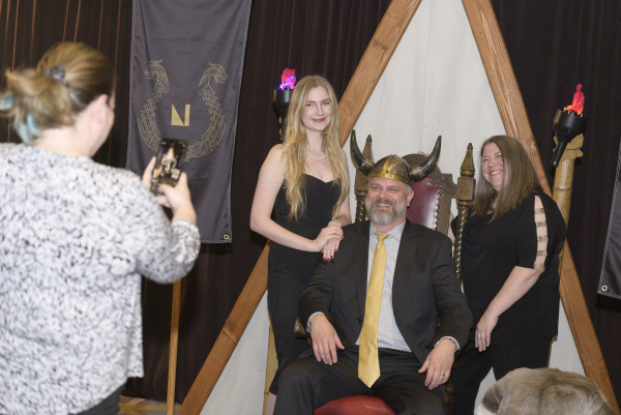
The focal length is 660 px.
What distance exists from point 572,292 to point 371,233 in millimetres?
1258

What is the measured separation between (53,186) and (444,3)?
3015 millimetres

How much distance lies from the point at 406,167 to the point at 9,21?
2991 millimetres

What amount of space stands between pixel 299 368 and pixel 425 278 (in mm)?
743

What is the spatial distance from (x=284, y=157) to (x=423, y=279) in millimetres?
908

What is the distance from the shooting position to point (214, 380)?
3.98 m

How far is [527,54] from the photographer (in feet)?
12.6

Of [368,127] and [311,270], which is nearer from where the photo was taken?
[311,270]

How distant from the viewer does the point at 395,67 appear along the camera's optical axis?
4020 millimetres

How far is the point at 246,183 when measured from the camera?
4.27 metres

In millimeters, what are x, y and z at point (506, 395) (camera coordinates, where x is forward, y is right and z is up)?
(2096, 627, -603)

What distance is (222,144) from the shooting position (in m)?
3.85

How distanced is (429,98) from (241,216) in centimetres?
141

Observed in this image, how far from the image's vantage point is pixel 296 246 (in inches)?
127

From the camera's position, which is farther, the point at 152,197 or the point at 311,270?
the point at 311,270

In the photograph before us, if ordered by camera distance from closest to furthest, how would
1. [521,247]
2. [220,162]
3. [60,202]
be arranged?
[60,202] → [521,247] → [220,162]

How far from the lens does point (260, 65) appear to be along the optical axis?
4.23 metres

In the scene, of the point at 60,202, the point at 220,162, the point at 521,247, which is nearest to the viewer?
the point at 60,202

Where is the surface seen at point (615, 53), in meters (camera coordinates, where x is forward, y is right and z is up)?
(3.72, 1.73, 0.88)

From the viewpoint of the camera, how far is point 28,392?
63.7 inches

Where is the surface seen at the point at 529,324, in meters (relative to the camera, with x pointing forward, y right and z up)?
(3.25, 1.09, -0.58)

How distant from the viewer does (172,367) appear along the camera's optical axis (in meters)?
3.69

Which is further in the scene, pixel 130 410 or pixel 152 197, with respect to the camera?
pixel 130 410
